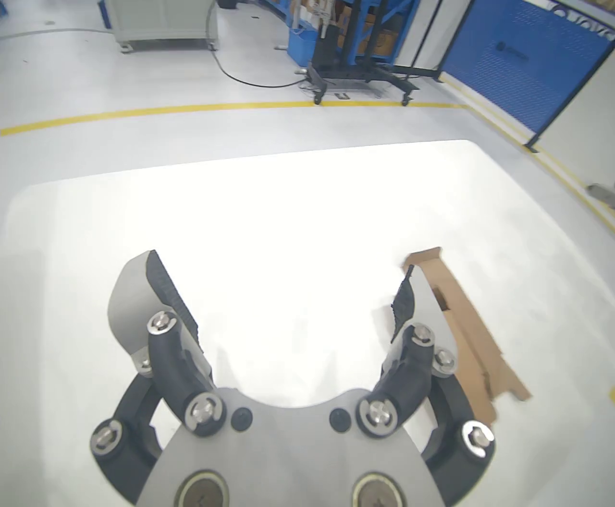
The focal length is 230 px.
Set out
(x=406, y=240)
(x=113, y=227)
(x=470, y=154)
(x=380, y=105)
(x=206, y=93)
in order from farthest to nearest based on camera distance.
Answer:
(x=380, y=105) > (x=206, y=93) > (x=470, y=154) > (x=406, y=240) > (x=113, y=227)

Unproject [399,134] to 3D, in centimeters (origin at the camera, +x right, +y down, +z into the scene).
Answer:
(84.5, -98.6, 180.0)

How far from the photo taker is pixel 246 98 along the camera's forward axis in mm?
1749

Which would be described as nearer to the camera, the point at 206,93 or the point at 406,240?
the point at 406,240

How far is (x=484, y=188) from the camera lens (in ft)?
1.652

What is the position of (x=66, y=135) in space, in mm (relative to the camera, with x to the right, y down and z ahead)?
(-1374, -734, 1272)

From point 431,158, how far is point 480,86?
9.966 ft

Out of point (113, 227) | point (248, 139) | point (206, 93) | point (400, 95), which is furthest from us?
point (400, 95)

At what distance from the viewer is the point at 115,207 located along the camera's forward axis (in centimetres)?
31.6

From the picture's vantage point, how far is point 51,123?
1313 mm

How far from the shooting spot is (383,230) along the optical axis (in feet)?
1.245

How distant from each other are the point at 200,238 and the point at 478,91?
3.547m

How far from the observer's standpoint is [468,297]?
1.111ft

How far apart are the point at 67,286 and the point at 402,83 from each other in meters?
2.774

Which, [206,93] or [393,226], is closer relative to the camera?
[393,226]

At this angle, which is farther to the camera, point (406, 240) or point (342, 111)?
point (342, 111)

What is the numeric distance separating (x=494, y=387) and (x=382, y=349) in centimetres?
14.5

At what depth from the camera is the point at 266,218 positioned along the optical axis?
350 millimetres

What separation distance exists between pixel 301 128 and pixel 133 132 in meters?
1.090

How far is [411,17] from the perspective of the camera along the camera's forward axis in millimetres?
2104

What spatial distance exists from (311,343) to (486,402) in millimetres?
204

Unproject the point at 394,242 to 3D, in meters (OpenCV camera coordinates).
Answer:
(0.162, -0.024, 0.371)

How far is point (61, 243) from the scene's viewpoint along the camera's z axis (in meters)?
0.276
